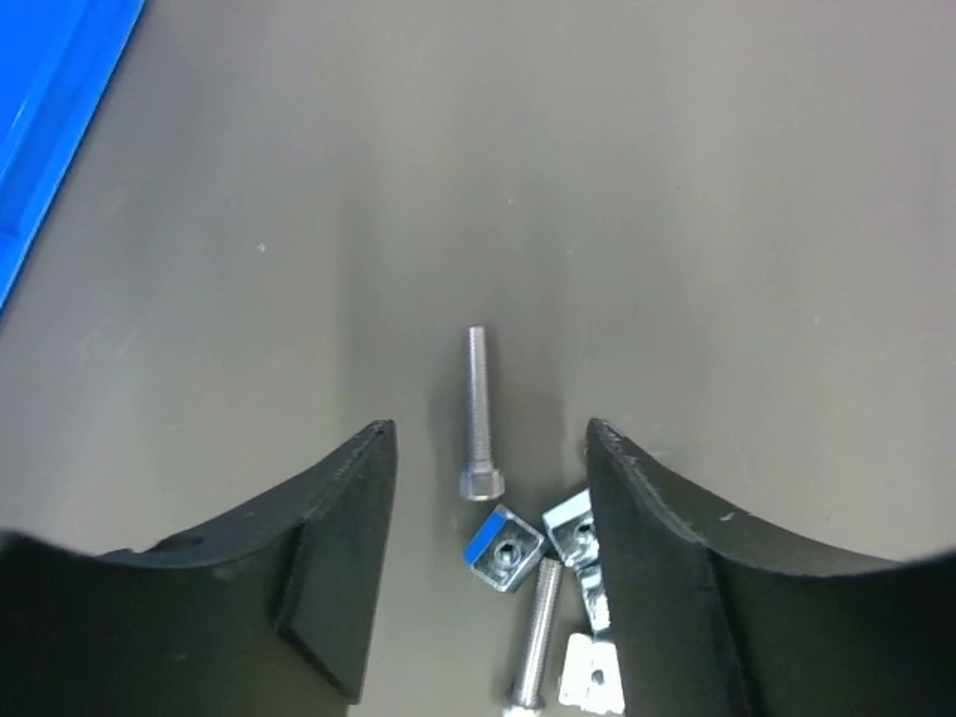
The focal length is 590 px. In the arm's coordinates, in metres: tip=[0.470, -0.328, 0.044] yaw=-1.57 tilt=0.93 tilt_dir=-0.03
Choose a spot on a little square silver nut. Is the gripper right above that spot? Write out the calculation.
Little square silver nut: pixel (505, 548)
Going straight down, the gripper lands at: (487, 429)
Gap right in the picture: about 0.005 m
Gap up in the picture: about -0.034 m
Picture right, in the arm's axes = (cos(yaw), sin(yaw)) = (cos(-1.57), sin(-1.57)) = (0.001, -1.000)
Picture up, in the arm's axes = (-sin(yaw), cos(yaw)) = (1.000, 0.001)
Move = gap right * picture right + gap up * picture up = 0.005 * (0.001, -1.000) + (-0.034) * (1.000, 0.001) = (-0.034, -0.005) m
New position = tip + move = (0.470, -0.328) + (-0.034, -0.005) = (0.436, -0.333) m
Length of the move = sqrt((-0.034)^2 + (-0.005)^2) = 0.034 m
Lined up (within 0.02 m)? 0.034 >= 0.02, so no
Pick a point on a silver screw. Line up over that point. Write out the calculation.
Silver screw: pixel (483, 481)
Going straight down, the gripper lands at: (487, 429)
Gap right in the picture: about -0.002 m
Gap up in the picture: about -0.015 m
Picture right, in the arm's axes = (cos(yaw), sin(yaw)) = (cos(-1.57), sin(-1.57)) = (0.001, -1.000)
Picture up, in the arm's axes = (-sin(yaw), cos(yaw)) = (1.000, 0.001)
Move = gap right * picture right + gap up * picture up = -0.002 * (0.001, -1.000) + (-0.015) * (1.000, 0.001) = (-0.015, 0.002) m
New position = tip + move = (0.470, -0.328) + (-0.015, 0.002) = (0.455, -0.326) m
Length of the move = sqrt((-0.015)^2 + 0.002^2) = 0.015 m
Lined up before the move (within 0.02 m)? 0.015 < 0.02, so yes
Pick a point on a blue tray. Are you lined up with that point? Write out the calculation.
Blue tray: pixel (61, 45)
Going straight down, the gripper lands at: (487, 429)
Gap right in the picture: about -0.112 m
Gap up in the picture: about 0.102 m
Picture right, in the arm's axes = (cos(yaw), sin(yaw)) = (cos(-1.57), sin(-1.57)) = (0.001, -1.000)
Picture up, in the arm's axes = (-sin(yaw), cos(yaw)) = (1.000, 0.001)
Move = gap right * picture right + gap up * picture up = -0.112 * (0.001, -1.000) + 0.102 * (1.000, 0.001) = (0.102, 0.112) m
New position = tip + move = (0.470, -0.328) + (0.102, 0.112) = (0.572, -0.216) m
Length of the move = sqrt(0.102^2 + 0.112^2) = 0.151 m
Lined up (within 0.02 m)? 0.151 >= 0.02, so no
